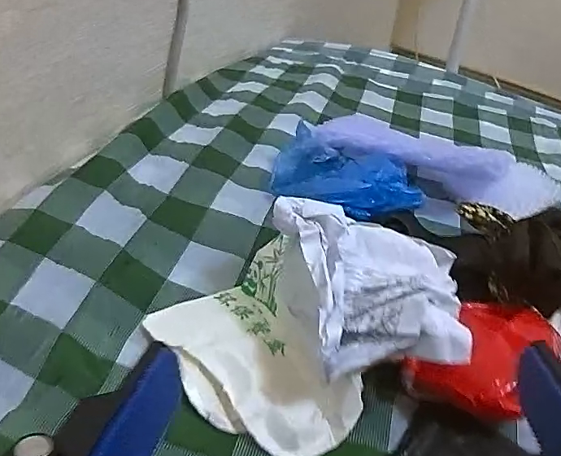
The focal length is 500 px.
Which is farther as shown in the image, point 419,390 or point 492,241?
point 492,241

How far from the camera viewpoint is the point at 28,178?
11.24 inches

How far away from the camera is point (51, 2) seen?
246 mm

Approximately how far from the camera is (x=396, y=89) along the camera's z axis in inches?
20.07

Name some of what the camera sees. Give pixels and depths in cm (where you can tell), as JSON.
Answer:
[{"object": "dark brown wrapper", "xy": [522, 260], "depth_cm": 21.6}, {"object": "pale lilac foam net", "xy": [432, 155]}, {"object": "blue plastic bag", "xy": [343, 179], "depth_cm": 29.9}]

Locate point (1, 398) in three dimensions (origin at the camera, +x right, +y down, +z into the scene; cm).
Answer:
(-11.7, 6.9, 17.5)

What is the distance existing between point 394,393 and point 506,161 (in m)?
0.215

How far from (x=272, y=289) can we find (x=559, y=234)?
0.497 ft

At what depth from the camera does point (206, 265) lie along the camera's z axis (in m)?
0.264

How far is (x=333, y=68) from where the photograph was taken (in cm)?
51.9

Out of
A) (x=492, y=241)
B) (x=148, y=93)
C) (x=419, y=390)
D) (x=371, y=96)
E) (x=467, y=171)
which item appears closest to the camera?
(x=419, y=390)

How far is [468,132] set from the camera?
45.6 centimetres

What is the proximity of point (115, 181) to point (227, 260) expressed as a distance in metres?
0.083

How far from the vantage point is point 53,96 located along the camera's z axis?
281mm

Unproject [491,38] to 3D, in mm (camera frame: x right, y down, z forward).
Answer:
(641, -590, 1378)

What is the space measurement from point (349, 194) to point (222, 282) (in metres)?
0.089

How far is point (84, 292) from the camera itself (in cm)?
22.3

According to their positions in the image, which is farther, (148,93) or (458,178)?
(148,93)
